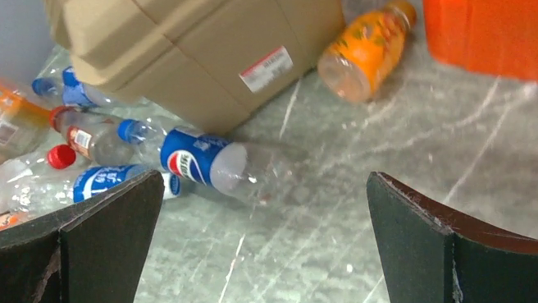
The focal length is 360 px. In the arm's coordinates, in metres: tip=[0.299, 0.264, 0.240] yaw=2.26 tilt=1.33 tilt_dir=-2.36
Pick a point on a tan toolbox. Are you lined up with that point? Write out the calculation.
Tan toolbox: pixel (196, 20)
Where the gripper would land if it went straight down: (361, 249)
Gap right in the picture ≈ -0.077 m
Gap up in the picture ≈ 0.146 m
Picture right, in the arm's axes = (cos(yaw), sin(yaw)) = (cos(2.26), sin(2.26)) = (-0.636, 0.772)
Picture up, in the arm's axes = (-sin(yaw), cos(yaw)) = (-0.772, -0.636)
Move = gap right × picture right + gap up × picture up = -0.077 × (-0.636, 0.772) + 0.146 × (-0.772, -0.636) = (-0.064, -0.152) m
Goal = tip + move = (0.299, 0.264) + (-0.064, -0.152) = (0.235, 0.112) m
Length of the move = √((-0.064)² + (-0.152)²) = 0.165 m
Lined up (within 0.02 m)? 0.165 ≥ 0.02, so no
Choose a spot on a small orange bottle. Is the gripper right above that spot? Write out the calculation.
Small orange bottle: pixel (357, 61)
Where the gripper would land if it went straight down: (361, 249)
Gap right in the picture ≈ 0.026 m
Gap up in the picture ≈ 0.155 m
Picture right, in the arm's axes = (cos(yaw), sin(yaw)) = (cos(2.26), sin(2.26)) = (-0.636, 0.772)
Picture up, in the arm's axes = (-sin(yaw), cos(yaw)) = (-0.772, -0.636)
Move = gap right × picture right + gap up × picture up = 0.026 × (-0.636, 0.772) + 0.155 × (-0.772, -0.636) = (-0.136, -0.079) m
Goal = tip + move = (0.299, 0.264) + (-0.136, -0.079) = (0.163, 0.185) m
Length of the move = √((-0.136)² + (-0.079)²) = 0.157 m
Lined up (within 0.02 m)? 0.157 ≥ 0.02, so no
